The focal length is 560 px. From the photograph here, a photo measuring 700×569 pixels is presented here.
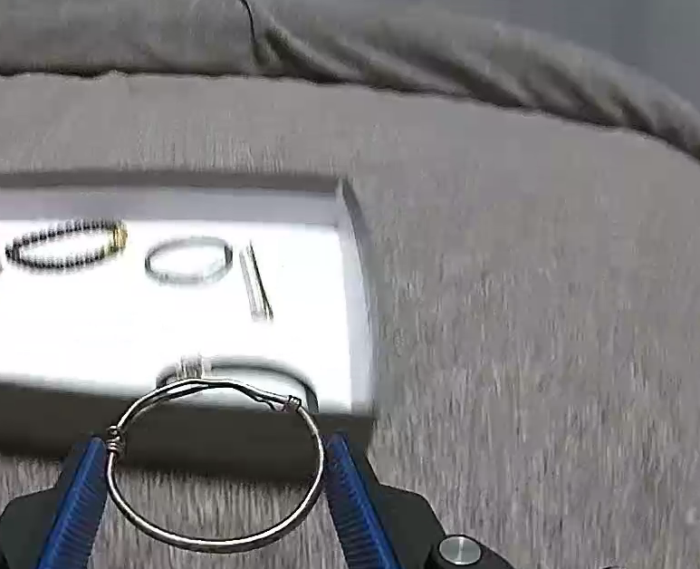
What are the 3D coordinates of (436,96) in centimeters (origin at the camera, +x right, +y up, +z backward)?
(12.4, 24.6, -70.8)

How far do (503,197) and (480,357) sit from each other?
8.50 inches

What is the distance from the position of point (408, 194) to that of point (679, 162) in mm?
489

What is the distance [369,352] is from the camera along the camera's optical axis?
20.4 cm

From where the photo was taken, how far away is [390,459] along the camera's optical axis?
194 millimetres

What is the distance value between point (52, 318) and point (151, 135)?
284mm

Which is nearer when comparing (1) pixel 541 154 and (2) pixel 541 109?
(1) pixel 541 154

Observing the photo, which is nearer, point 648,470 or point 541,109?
point 648,470

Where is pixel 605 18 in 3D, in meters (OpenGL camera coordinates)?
(1.227, 1.176, -2.141)

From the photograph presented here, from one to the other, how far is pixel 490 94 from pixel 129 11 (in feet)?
1.703

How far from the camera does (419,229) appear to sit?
360mm

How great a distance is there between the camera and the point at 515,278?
32.0 centimetres

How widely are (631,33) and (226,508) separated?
2.608m

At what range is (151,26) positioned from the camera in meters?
0.685

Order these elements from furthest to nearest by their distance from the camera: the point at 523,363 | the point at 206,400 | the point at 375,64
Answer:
the point at 375,64 → the point at 523,363 → the point at 206,400

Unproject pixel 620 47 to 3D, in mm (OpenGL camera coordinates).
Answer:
(1301, 1059, -2181)

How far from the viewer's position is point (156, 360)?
8.68 inches

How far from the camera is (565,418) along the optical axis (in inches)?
8.86

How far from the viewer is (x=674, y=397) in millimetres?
243

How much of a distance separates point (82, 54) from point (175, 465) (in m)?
0.708

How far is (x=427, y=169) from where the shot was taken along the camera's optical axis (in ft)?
1.516

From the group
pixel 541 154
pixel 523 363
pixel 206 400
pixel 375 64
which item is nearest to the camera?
pixel 206 400

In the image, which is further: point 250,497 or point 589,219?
point 589,219
